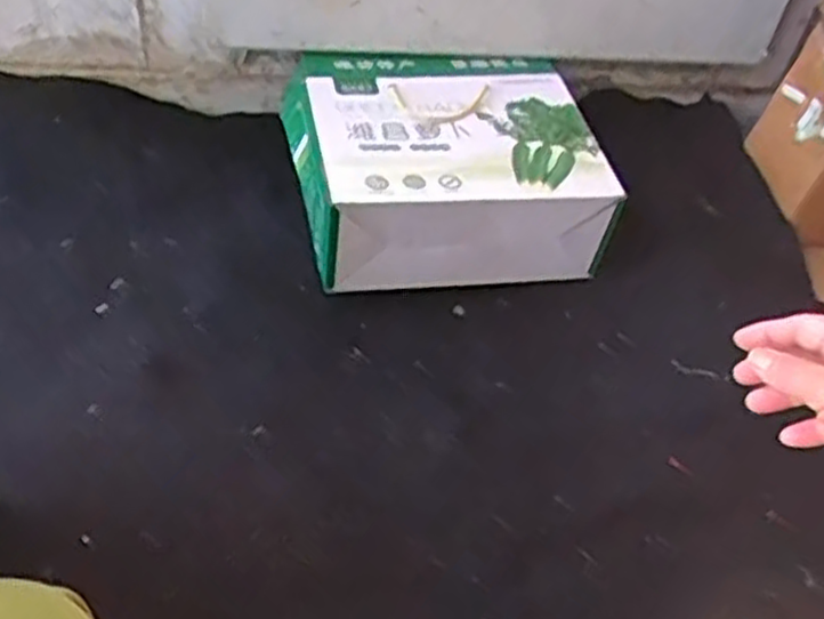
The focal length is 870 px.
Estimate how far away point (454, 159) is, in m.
1.052
